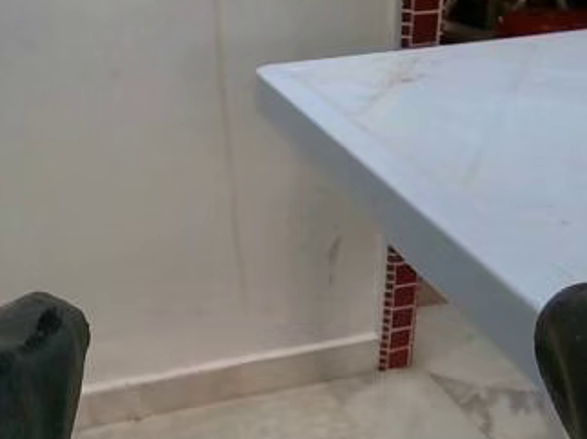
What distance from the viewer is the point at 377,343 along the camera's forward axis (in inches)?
57.11

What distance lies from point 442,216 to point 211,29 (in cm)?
76.1

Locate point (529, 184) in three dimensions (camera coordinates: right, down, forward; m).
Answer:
(0.156, -0.023, 0.501)

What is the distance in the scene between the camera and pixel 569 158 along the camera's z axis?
0.540 m

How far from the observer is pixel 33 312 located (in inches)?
3.47

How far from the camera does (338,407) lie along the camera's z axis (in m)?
1.371

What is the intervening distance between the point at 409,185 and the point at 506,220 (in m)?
0.076

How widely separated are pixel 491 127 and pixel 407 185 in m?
0.142

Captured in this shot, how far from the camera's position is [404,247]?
1.610 feet

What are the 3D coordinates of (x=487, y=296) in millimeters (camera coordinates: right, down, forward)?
(104, 42, 401)

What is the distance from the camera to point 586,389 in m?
0.090

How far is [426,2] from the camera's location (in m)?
1.193

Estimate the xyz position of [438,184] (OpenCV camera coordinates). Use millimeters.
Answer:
(97, -23, 505)

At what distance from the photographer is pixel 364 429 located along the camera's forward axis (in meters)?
1.313

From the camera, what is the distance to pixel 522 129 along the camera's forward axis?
60.0 cm
